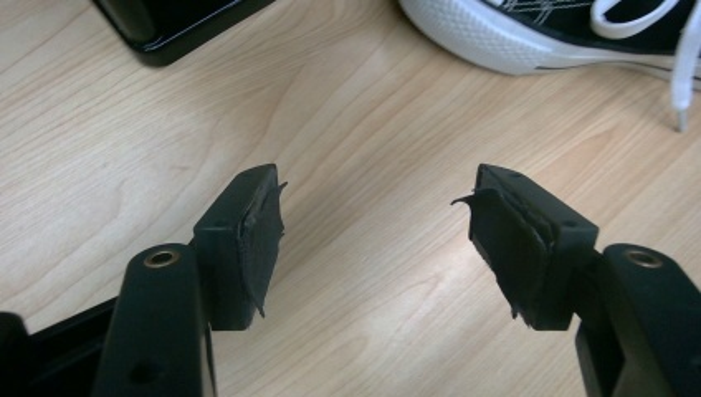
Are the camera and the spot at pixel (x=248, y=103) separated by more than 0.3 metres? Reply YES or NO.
NO

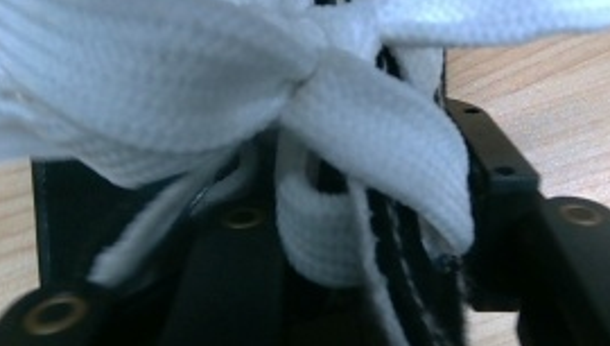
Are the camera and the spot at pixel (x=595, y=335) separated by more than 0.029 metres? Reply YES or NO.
YES

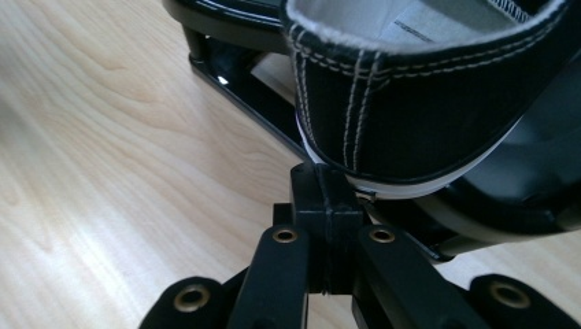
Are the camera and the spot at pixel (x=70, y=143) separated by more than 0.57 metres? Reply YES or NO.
NO

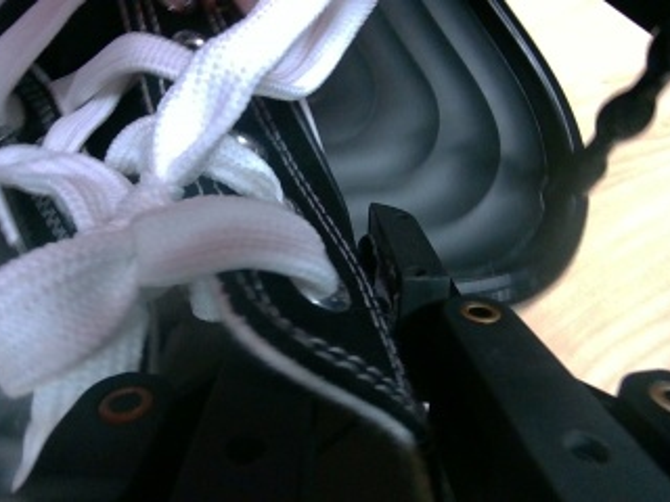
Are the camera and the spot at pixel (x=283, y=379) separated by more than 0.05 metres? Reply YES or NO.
YES

